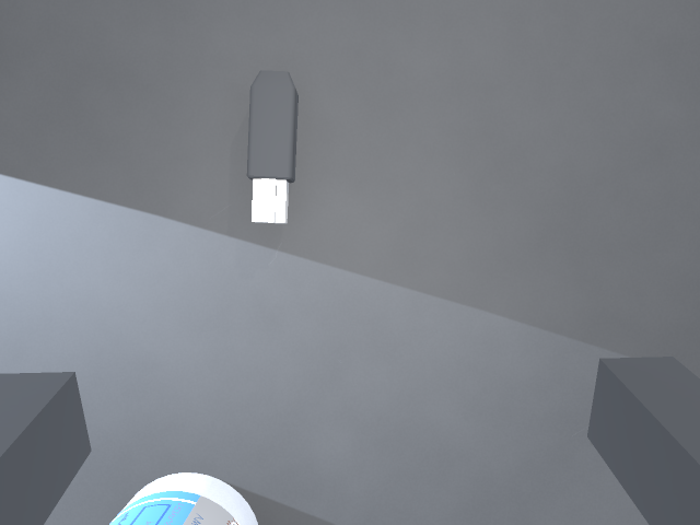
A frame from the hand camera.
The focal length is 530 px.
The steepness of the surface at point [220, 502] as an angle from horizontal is 89 degrees.
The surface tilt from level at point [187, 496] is 89 degrees.
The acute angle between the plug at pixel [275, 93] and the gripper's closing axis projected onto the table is 86 degrees.
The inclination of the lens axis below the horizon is 88 degrees.
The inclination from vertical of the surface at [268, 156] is 90 degrees.
